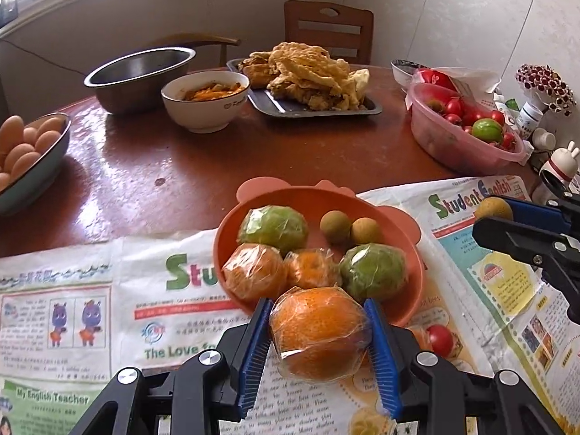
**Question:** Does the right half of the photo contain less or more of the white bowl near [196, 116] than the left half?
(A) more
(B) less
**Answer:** B

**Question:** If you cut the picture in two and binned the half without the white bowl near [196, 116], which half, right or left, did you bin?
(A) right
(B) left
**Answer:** A

